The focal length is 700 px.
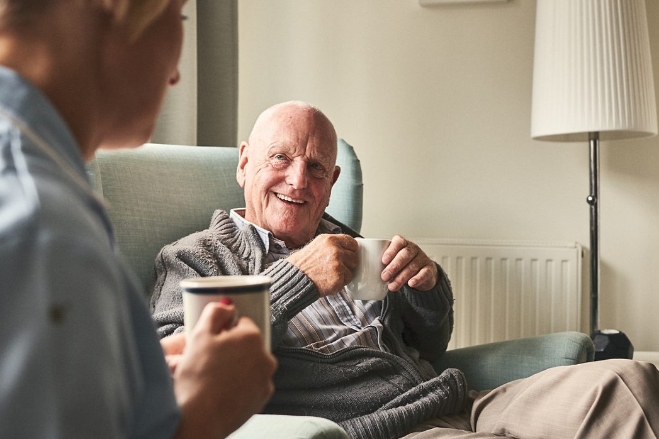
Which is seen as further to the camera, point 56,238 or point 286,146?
point 286,146

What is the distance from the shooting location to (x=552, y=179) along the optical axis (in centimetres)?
238

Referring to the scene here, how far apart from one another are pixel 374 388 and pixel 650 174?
144 cm

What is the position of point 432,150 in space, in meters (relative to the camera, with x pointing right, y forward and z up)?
(0.36, 2.46, 0.24)

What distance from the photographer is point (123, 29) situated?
1.57 ft

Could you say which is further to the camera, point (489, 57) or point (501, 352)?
point (489, 57)

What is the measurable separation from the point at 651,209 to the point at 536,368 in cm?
105

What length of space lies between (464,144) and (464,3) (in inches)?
19.3

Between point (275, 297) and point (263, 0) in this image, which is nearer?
point (275, 297)

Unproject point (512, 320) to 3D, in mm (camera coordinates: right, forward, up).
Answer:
(618, 2355, -342)

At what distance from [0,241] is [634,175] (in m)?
2.31

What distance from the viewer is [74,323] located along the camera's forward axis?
1.19 ft

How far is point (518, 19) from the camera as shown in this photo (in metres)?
2.38

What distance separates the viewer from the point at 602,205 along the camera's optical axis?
236 centimetres

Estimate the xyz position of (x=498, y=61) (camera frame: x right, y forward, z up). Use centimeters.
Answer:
(59, 240, 55)

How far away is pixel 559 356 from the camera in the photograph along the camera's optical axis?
154 cm

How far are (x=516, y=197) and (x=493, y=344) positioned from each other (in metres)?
0.87

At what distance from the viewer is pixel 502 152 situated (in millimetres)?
2410

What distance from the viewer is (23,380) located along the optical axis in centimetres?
35

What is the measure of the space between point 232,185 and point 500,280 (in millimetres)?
1047

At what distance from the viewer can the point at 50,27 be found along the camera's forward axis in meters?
0.45

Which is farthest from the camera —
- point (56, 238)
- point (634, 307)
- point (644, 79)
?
point (634, 307)

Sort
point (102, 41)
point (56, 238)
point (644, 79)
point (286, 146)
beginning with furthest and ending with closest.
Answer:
point (644, 79) → point (286, 146) → point (102, 41) → point (56, 238)
